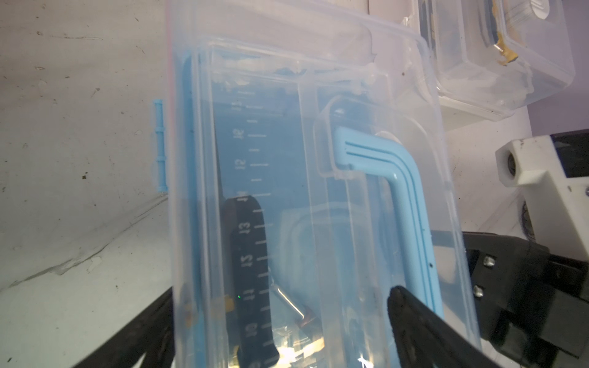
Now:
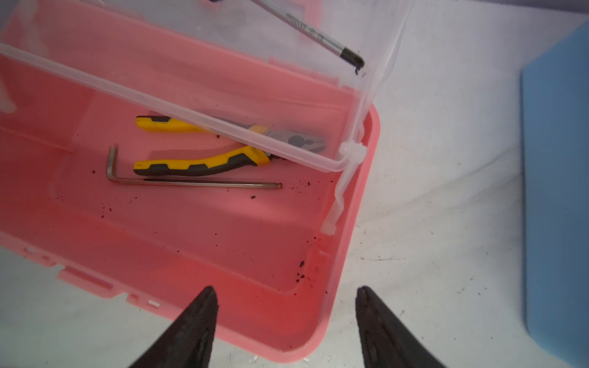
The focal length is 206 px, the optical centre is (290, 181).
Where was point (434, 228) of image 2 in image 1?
[142, 13]
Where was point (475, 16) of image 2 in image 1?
out of view
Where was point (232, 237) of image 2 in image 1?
out of view
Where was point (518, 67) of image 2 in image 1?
out of view
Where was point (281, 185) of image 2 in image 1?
out of view
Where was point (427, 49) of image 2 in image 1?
out of view
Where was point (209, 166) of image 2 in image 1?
out of view
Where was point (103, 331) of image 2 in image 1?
out of view
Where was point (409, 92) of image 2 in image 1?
out of view
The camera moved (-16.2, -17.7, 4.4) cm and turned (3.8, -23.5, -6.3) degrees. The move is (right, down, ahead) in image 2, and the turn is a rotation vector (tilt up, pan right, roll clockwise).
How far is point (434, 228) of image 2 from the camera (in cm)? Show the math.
In image 1: (142, 13)
Lens distortion: small, but non-square pixels can throw off triangulation
Depth ~ 18.6 cm
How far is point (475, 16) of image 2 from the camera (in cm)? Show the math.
In image 1: out of view, so can't triangulate
Depth ~ 22.4 cm
